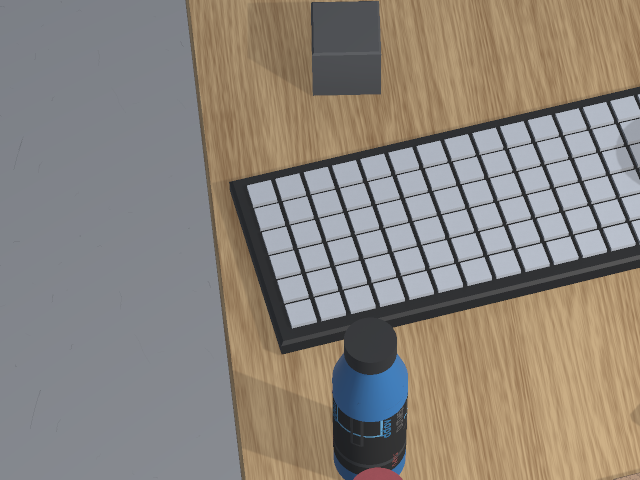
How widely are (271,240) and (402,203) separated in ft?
0.291

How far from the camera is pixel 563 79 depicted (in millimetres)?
1667

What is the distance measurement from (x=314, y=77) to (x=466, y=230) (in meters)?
0.155

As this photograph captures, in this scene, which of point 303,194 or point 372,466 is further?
point 303,194

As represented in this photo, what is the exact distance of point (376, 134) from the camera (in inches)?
64.69

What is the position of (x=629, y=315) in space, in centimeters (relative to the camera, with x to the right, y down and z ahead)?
(19.4, 4.7, 156.1)

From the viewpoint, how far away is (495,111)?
1.652 meters

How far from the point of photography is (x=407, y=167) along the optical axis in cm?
160.7

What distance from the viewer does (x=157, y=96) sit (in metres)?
2.821

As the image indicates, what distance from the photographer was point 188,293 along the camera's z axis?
8.760ft

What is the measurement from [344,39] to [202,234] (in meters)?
1.099

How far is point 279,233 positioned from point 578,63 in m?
0.249

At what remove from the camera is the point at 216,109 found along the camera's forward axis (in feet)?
5.434

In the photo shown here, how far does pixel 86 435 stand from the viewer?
2573 mm

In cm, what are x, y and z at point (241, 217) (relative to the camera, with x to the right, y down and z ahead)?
(-5.0, -1.4, 159.2)

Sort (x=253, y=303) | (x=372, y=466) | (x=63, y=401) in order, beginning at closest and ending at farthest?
(x=372, y=466), (x=253, y=303), (x=63, y=401)

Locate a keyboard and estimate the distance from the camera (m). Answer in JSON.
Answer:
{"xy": [446, 220], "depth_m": 1.583}

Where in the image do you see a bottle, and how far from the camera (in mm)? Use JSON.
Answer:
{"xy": [369, 401], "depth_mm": 1414}

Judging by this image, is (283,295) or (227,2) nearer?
(283,295)
